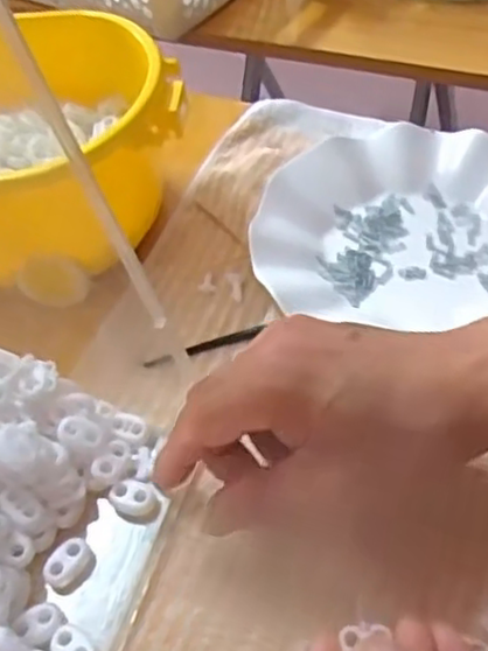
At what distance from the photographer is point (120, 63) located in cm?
48.3

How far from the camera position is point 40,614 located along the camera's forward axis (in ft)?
1.11

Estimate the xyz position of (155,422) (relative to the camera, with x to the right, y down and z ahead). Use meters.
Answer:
(-0.044, 0.048, 0.406)

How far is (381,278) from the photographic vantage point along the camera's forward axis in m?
0.45

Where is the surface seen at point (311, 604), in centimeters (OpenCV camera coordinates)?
(2.9, 11.6, 34.6)

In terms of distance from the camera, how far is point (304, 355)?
0.30 meters

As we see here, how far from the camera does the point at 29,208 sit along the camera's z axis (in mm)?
392

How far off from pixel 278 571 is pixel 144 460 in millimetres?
80

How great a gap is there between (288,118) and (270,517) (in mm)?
324

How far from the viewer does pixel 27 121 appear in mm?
496

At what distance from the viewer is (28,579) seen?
13.67 inches

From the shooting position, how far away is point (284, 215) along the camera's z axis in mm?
467

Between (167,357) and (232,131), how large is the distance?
0.654ft

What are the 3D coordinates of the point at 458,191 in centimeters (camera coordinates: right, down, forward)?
(13.2, -8.3, 48.0)

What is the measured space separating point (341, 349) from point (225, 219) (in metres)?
0.20

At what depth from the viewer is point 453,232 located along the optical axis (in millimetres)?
466
